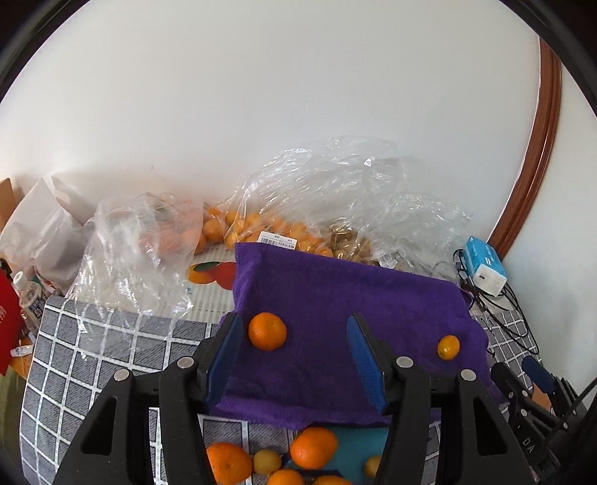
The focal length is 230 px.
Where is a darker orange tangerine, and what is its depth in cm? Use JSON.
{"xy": [268, 330], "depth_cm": 21.9}
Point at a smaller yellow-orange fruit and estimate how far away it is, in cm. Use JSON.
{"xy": [448, 347], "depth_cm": 23.5}
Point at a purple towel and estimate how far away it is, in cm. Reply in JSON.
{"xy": [336, 317], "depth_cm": 28.1}
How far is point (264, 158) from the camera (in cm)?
35.5
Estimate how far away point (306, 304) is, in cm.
28.8
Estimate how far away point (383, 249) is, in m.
0.346
